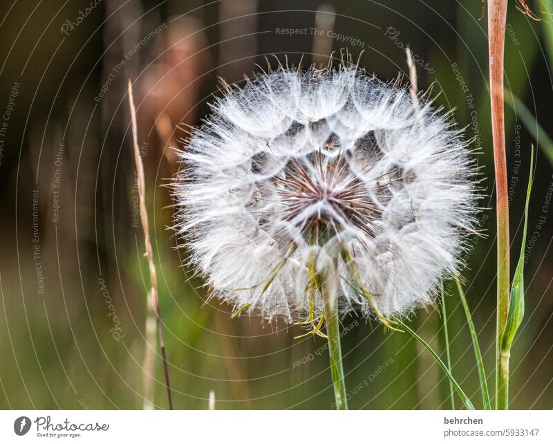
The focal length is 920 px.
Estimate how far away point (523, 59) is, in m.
0.31
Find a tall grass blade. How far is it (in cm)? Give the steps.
Location: (518, 278)
Endpoints: (509, 351), (533, 146)
Size in pixels = sqrt((533 - 509)^2 + (351 - 146)^2) = 206 px
True size ≈ 5.2 cm
Depth = focal length * true size / size in pixels = 920 * 5.2 / 206 = 23.2 cm
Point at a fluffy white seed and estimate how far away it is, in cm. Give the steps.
Location: (324, 193)
Endpoints: (175, 191), (473, 197)
Size in pixels = sqrt((473 - 175)^2 + (197 - 191)^2) = 298 px
True size ≈ 8.2 cm
Depth = focal length * true size / size in pixels = 920 * 8.2 / 298 = 25.3 cm
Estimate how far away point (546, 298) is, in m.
0.33
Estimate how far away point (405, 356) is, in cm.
32.6
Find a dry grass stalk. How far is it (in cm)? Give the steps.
Location: (151, 265)
Endpoints: (128, 82), (170, 409)
Size in pixels = sqrt((170 - 128)^2 + (409 - 82)^2) = 330 px
True size ≈ 8.9 cm
Depth = focal length * true size / size in pixels = 920 * 8.9 / 330 = 24.8 cm
